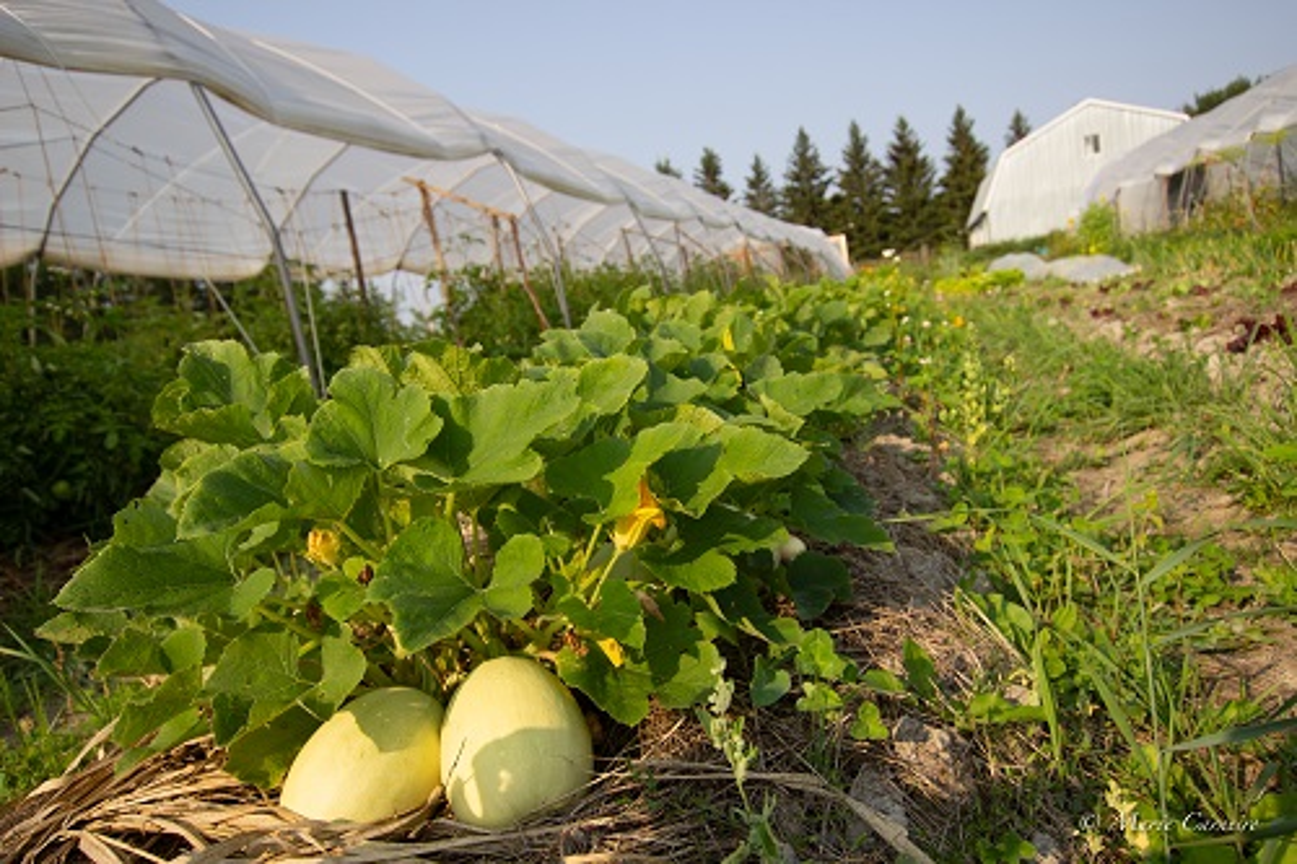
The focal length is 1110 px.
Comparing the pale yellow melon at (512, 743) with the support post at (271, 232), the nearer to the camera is the pale yellow melon.
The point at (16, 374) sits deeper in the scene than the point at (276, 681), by 2.17 meters.
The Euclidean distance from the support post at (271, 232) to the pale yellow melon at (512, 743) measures 2.64 meters.
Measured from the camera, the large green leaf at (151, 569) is 1.24 meters away.
